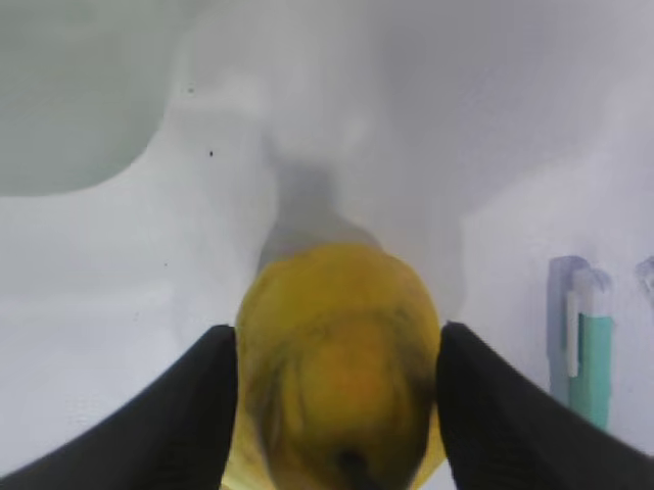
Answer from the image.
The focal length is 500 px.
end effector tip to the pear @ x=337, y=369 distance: 1.9 cm
